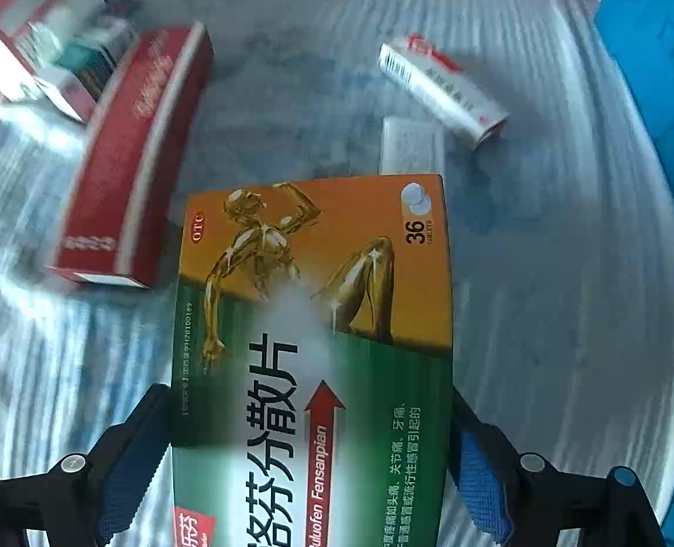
**Question:** What's the distance to the orange-and-green ibuprofen box at (x=316, y=392) from the camera position? A rough figure will do.
**Answer:** It's about 9 centimetres away.

**Question:** The surface at (x=497, y=281) is how far from the camera? A rough figure will do.
**Answer:** About 15 centimetres from the camera.

**Question:** Which is the closer of the two, the surface at (x=361, y=335) or the surface at (x=52, y=143)?
**Answer:** The surface at (x=361, y=335).

**Question:** Quick one: depth of the surface at (x=285, y=153)? A rough figure will do.
**Answer:** Around 15 centimetres.

